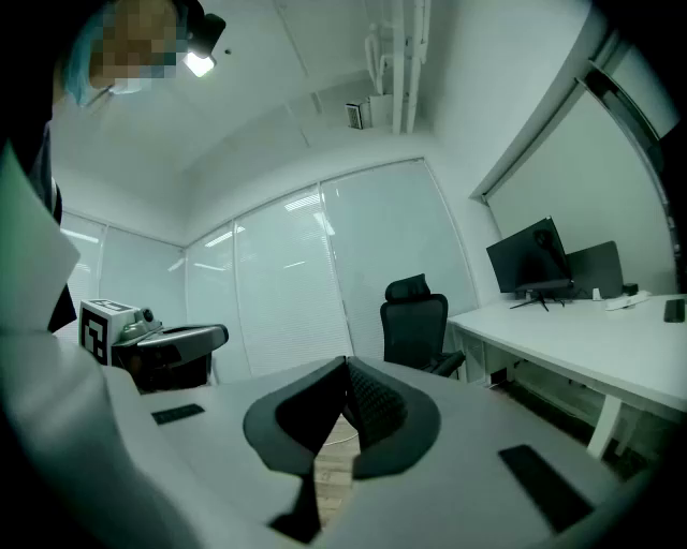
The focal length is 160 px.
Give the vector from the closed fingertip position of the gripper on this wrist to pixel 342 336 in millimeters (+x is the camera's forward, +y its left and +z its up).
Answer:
(1281, 21, -491)

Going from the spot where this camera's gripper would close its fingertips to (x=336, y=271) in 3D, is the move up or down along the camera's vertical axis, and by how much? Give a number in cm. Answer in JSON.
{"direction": "up", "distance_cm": 8.1}

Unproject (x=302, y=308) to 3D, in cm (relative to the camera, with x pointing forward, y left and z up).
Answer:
(147.9, 41.2, -31.4)

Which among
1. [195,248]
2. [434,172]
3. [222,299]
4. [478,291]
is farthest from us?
[195,248]

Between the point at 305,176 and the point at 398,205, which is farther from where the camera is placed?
the point at 305,176

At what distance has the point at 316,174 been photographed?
65.77 inches

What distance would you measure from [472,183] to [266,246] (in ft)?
7.221

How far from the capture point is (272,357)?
146.7 centimetres

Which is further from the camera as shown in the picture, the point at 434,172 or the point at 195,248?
the point at 195,248

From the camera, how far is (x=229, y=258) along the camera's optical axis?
5.620ft

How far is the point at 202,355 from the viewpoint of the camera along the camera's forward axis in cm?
12.3

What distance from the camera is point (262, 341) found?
150.5 cm

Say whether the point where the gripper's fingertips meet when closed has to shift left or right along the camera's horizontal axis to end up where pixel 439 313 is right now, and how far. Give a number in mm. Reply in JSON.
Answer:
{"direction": "right", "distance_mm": 587}

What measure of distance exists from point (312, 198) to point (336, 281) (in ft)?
3.059

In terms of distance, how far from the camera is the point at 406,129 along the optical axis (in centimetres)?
154.0

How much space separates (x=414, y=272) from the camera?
1.363 metres

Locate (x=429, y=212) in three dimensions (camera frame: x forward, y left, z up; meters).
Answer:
(1.410, -0.805, 0.598)

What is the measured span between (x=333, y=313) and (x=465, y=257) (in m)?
1.313

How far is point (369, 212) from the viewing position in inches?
59.33

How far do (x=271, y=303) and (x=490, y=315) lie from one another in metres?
1.871

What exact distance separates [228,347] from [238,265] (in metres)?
0.989

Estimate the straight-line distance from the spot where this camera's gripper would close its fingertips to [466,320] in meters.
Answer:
1.280

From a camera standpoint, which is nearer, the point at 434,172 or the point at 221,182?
the point at 434,172

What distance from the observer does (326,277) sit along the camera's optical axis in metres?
1.484

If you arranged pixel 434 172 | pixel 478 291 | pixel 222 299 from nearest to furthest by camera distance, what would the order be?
1. pixel 478 291
2. pixel 434 172
3. pixel 222 299

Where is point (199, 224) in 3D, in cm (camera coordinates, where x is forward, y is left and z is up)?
(192.2, 224.0, 76.7)

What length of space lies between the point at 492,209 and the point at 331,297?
1811 mm
